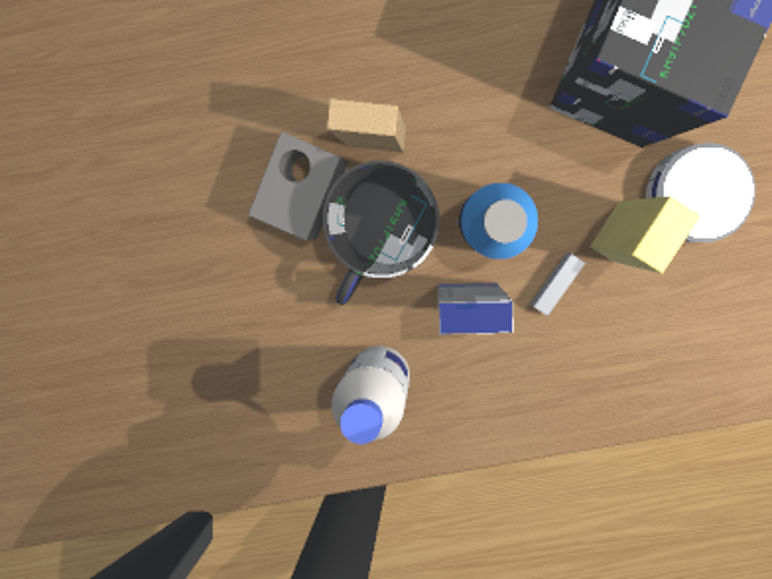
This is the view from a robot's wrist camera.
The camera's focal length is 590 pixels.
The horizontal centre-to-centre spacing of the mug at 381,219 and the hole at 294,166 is 8.7cm.
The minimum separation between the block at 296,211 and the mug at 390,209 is 0.8cm.
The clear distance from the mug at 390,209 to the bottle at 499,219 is 1.7cm.
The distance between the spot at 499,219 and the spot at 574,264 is 14.0cm.
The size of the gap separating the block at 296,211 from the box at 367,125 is 1.3cm.
